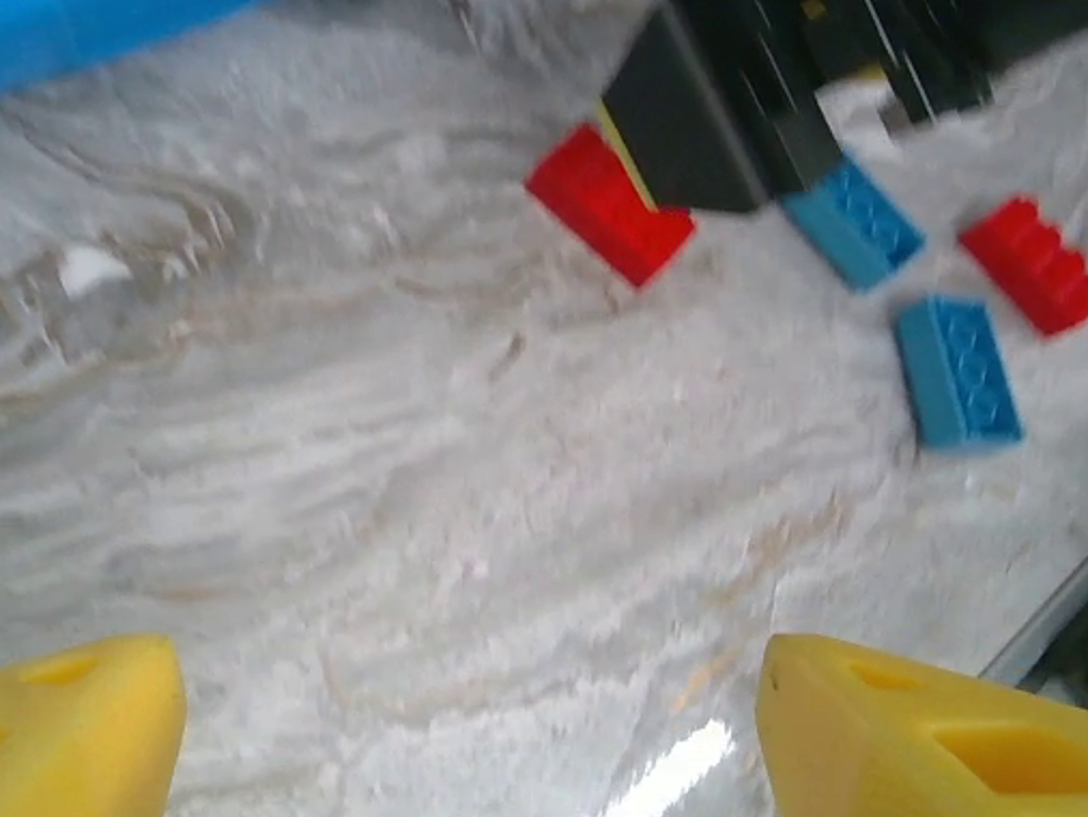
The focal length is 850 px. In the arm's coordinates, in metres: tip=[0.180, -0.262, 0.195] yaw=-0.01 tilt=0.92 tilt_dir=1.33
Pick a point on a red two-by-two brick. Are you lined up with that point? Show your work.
Red two-by-two brick: pixel (1018, 246)
Spot straight below the gripper: (295, 727)
Offset right in the picture ≈ 0.310 m
Offset up in the picture ≈ 0.205 m
Picture right, in the arm's axes = (cos(yaw), sin(yaw)) = (cos(-0.01), sin(-0.01)) = (1.000, -0.010)
Picture up, in the arm's axes = (-sin(yaw), cos(yaw)) = (0.010, 1.000)
Move = offset right * picture right + offset up * picture up = 0.310 * (1.000, -0.010) + 0.205 * (0.010, 1.000) = (0.312, 0.202) m
Goal = tip + move = (0.180, -0.262) + (0.312, 0.202) = (0.492, -0.060) m
Distance to move = sqrt(0.312^2 + 0.202^2) = 0.372 m
Lined up (within 0.02 m)? 0.372 >= 0.02, so no
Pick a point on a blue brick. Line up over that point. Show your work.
Blue brick: pixel (951, 353)
Spot straight below the gripper: (295, 727)
Offset right in the picture ≈ 0.257 m
Offset up in the picture ≈ 0.145 m
Picture right, in the arm's axes = (cos(yaw), sin(yaw)) = (cos(-0.01), sin(-0.01)) = (1.000, -0.010)
Picture up, in the arm's axes = (-sin(yaw), cos(yaw)) = (0.010, 1.000)
Move = offset right * picture right + offset up * picture up = 0.257 * (1.000, -0.010) + 0.145 * (0.010, 1.000) = (0.258, 0.142) m
Goal = tip + move = (0.180, -0.262) + (0.258, 0.142) = (0.438, -0.120) m
Distance to move = sqrt(0.258^2 + 0.142^2) = 0.294 m
Lined up before the move (within 0.02 m)? 0.294 >= 0.02, so no
